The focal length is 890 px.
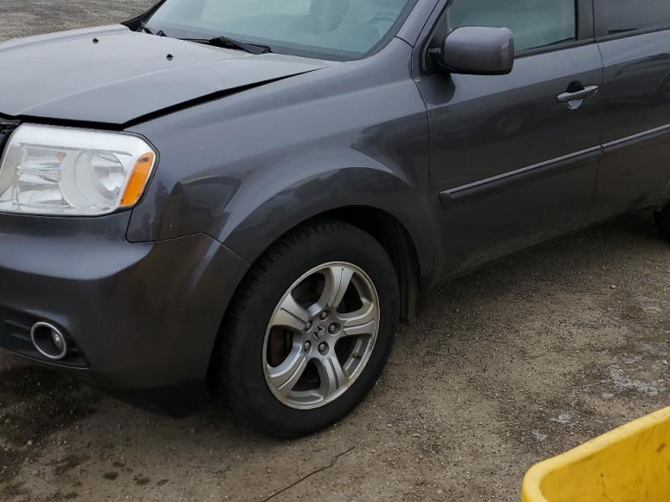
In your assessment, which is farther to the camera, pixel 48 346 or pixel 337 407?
pixel 337 407

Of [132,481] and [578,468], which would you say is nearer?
[578,468]

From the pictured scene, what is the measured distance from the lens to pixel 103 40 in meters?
3.64

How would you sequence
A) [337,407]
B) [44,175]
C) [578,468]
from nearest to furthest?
1. [578,468]
2. [44,175]
3. [337,407]

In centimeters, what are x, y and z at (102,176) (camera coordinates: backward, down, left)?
(-260, -22, 68)

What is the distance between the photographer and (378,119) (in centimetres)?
304

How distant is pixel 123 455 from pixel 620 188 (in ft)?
8.31

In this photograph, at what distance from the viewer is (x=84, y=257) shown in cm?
255

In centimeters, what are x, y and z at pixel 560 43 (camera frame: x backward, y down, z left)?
(-374, -88, -96)

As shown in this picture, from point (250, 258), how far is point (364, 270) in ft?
1.72

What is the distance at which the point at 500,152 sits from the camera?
137 inches

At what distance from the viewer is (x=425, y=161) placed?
3202 millimetres

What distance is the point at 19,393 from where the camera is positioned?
11.1 feet

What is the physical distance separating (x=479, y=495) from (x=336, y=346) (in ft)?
2.35

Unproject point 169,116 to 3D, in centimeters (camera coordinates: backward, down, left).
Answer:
(-267, -41, 50)

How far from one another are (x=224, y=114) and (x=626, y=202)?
2351mm

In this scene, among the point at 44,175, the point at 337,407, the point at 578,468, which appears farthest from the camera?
the point at 337,407

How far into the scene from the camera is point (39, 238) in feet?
8.63

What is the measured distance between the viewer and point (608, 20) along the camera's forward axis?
3.94m

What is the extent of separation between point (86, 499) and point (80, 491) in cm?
5

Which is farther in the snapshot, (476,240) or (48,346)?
(476,240)

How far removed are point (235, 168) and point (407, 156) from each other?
724 mm

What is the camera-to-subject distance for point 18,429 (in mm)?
3169
